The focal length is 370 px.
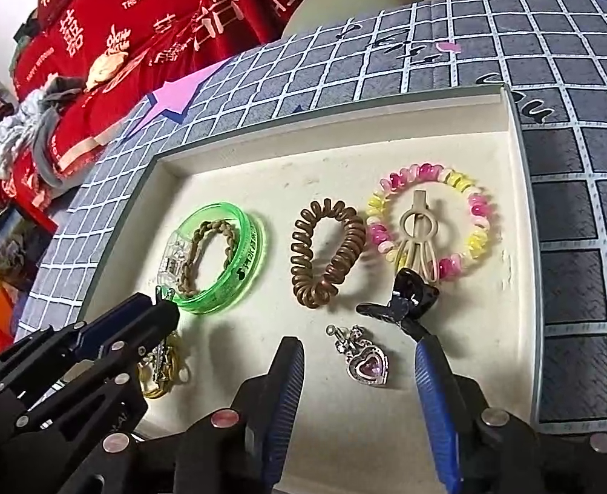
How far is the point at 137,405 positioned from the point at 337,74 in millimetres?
296

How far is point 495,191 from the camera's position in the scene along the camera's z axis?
0.18 meters

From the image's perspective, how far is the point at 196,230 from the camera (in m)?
0.26

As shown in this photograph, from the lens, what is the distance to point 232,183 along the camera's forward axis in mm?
286

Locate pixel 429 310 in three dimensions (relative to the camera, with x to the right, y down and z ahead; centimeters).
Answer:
(5.8, 2.9, 16.3)

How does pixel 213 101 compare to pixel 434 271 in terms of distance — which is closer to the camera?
pixel 434 271

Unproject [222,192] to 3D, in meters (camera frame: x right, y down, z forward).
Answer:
(-0.064, -0.042, 0.285)

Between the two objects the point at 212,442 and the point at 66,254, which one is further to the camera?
the point at 66,254

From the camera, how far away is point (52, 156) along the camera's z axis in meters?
1.49

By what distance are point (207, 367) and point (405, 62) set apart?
0.898ft

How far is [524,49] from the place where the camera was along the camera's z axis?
227 millimetres

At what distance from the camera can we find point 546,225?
0.16 m

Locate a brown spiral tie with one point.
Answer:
(328, 252)

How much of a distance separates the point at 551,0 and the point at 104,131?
145.0 centimetres

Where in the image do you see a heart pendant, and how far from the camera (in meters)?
(367, 361), 0.160 meters

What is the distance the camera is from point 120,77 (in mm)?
1186

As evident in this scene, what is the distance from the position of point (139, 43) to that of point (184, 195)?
5.344 ft

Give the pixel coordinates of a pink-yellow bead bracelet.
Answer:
(479, 217)

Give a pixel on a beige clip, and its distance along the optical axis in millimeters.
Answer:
[418,234], 177 millimeters

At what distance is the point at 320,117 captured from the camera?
23.3cm

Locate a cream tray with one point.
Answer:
[516,217]

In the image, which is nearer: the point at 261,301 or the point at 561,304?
the point at 561,304
